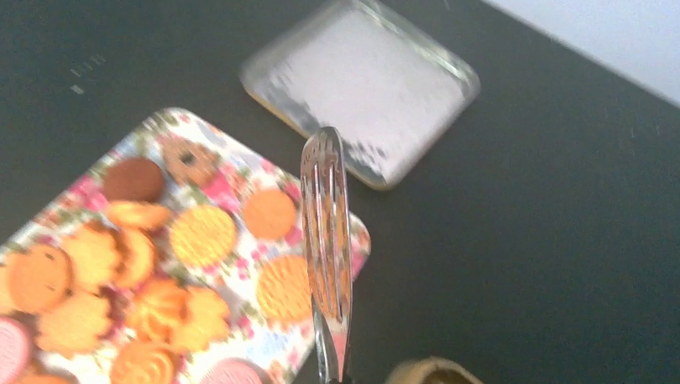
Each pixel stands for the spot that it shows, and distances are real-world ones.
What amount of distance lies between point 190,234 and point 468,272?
0.22 m

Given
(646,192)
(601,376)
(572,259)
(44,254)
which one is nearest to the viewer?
(44,254)

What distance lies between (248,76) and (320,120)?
84 millimetres

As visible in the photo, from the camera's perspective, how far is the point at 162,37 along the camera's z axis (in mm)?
368

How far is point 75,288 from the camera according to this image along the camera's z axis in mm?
236

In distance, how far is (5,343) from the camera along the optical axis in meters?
0.22

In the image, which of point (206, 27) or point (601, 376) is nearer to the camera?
point (601, 376)

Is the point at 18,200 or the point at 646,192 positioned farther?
the point at 646,192

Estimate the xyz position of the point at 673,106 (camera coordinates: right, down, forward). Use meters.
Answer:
(0.383, -0.099, 0.413)

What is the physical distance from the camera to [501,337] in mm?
277

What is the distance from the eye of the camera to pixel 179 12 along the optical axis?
1.263ft

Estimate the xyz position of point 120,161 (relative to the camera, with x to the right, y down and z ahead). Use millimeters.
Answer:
(-171, -24, 281)

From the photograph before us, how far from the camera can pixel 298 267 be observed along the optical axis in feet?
0.88

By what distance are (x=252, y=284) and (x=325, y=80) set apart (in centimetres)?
20.9

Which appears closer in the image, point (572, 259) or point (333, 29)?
point (572, 259)

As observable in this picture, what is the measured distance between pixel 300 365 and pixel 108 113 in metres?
0.27

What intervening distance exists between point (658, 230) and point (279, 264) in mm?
351

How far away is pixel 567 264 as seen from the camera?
1.018 ft

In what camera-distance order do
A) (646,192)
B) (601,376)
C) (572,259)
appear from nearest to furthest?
1. (601,376)
2. (572,259)
3. (646,192)

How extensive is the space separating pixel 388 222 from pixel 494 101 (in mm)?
188

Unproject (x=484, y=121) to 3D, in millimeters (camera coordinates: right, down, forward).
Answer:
(147, -72, 369)

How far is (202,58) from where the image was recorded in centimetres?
36.2

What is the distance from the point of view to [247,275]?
0.887ft
